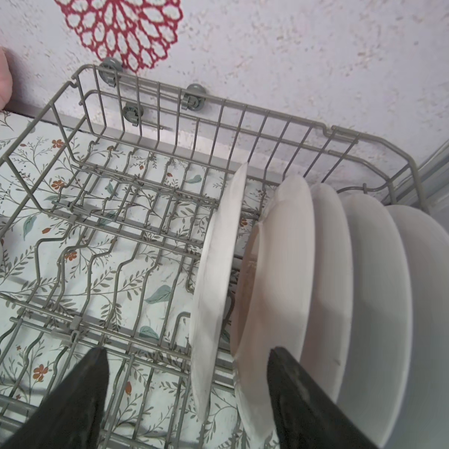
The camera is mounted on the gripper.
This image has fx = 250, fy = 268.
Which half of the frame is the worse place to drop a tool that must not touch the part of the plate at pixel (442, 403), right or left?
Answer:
right
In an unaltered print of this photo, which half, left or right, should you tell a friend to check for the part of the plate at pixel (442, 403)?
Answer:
right
